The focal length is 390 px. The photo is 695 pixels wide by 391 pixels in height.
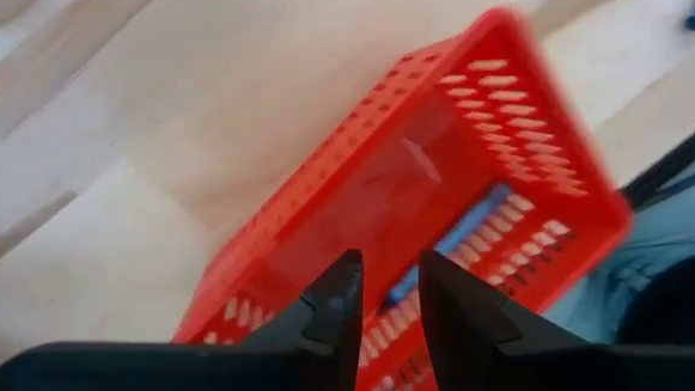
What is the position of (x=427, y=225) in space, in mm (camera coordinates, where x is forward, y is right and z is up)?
(193, 40, -15)

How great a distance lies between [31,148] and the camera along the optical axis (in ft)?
0.443

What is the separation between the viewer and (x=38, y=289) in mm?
156

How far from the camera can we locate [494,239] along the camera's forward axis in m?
0.186

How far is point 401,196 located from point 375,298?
0.058m

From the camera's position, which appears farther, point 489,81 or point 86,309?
point 86,309

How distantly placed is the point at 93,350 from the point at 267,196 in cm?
13.3

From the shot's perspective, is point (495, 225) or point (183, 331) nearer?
point (183, 331)

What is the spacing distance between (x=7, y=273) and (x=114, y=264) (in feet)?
0.117

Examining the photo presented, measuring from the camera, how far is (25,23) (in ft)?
0.397

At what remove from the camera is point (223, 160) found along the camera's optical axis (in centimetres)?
15.5

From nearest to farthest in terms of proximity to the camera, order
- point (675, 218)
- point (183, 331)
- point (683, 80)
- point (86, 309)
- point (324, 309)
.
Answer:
point (324, 309) → point (183, 331) → point (86, 309) → point (683, 80) → point (675, 218)

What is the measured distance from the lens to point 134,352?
0.112 ft

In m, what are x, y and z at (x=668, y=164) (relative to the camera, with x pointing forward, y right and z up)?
(0.228, 0.195, 0.019)

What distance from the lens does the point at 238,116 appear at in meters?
0.150

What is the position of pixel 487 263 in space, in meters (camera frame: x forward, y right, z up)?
(0.183, 0.067, -0.033)

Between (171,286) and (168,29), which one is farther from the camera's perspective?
(171,286)

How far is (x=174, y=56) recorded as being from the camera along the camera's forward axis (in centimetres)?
13.6

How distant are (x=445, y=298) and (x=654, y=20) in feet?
0.651

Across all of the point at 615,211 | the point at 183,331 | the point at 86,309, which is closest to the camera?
the point at 183,331

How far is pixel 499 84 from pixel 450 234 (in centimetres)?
8.8

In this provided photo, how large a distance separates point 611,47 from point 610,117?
0.123ft

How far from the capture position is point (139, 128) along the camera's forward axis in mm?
142
